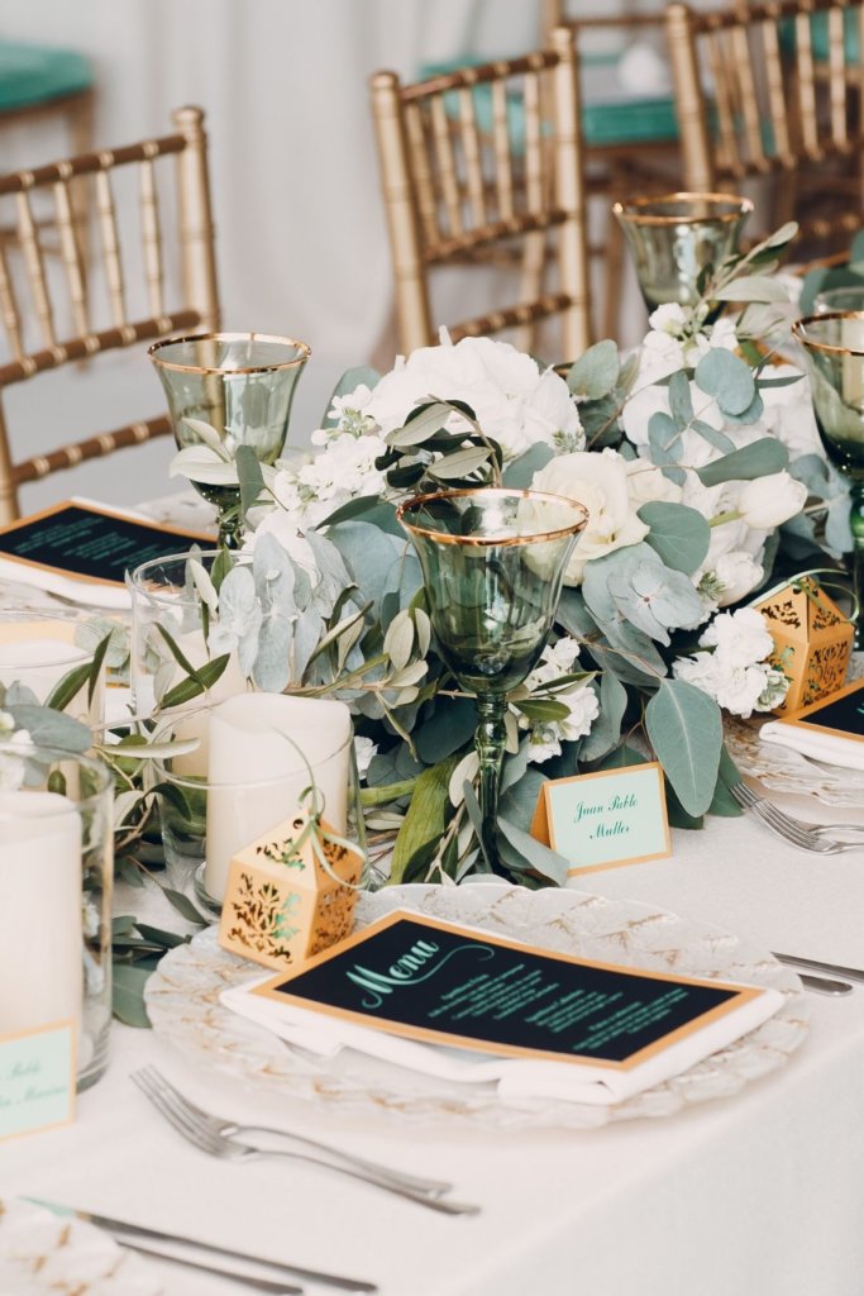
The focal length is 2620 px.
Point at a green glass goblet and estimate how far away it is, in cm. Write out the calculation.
Pixel: (491, 599)
Edge pixels: (491, 487), (491, 866)
Size in the image = 866 − 487 = 379 px
Physical size ≈ 19.5 cm
Distance = focal length × physical size / size in the image = 2620 × 19.5 / 379 = 134.8 cm
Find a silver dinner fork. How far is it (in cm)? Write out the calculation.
Pixel: (239, 1149)
Edge pixels: (130, 1077), (478, 1211)
Size in the image = √((478 − 130)² + (1211 − 1077)²) = 373 px
Physical size ≈ 16.8 cm
Distance = focal length × physical size / size in the image = 2620 × 16.8 / 373 = 118.0 cm
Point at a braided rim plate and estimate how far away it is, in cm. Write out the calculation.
Pixel: (515, 919)
Edge pixels: (157, 1023), (800, 991)
Size in the image = √((800 − 157)² + (1023 − 991)²) = 644 px
Physical size ≈ 30.8 cm
Distance = focal length × physical size / size in the image = 2620 × 30.8 / 644 = 125.3 cm
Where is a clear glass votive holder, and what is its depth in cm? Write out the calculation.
Pixel: (240, 800)
Edge pixels: (161, 828), (356, 763)
Size in the image = √((356 − 161)² + (828 − 763)²) = 206 px
Physical size ≈ 10.5 cm
Distance = focal length × physical size / size in the image = 2620 × 10.5 / 206 = 133.5 cm
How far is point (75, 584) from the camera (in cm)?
190.8
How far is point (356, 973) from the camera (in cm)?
126.7
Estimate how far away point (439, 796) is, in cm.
145.9
